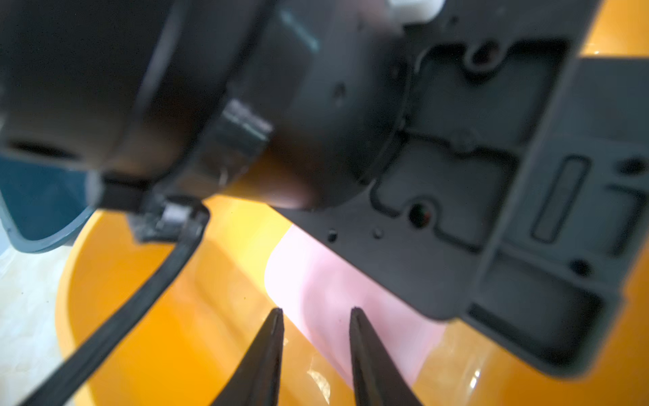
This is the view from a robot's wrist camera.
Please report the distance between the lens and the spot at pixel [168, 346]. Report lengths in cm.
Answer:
12.3 cm
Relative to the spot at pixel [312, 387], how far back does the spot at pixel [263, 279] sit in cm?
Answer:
3.0 cm
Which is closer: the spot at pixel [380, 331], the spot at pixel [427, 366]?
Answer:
the spot at pixel [380, 331]
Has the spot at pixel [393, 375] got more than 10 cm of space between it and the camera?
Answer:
nope
